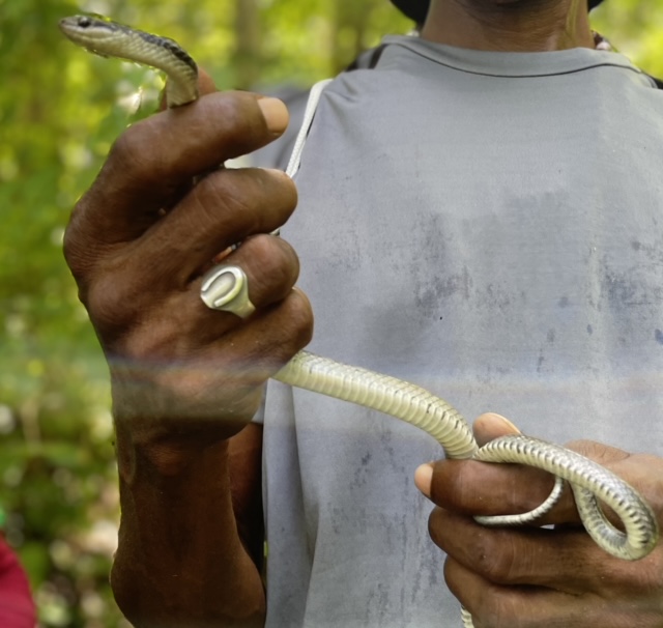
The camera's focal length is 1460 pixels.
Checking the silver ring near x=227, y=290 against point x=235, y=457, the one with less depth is the silver ring near x=227, y=290.
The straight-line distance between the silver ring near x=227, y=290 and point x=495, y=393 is 17.2 cm.
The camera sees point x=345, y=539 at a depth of 59.6 cm.
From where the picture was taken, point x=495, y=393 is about 59.0 cm away.
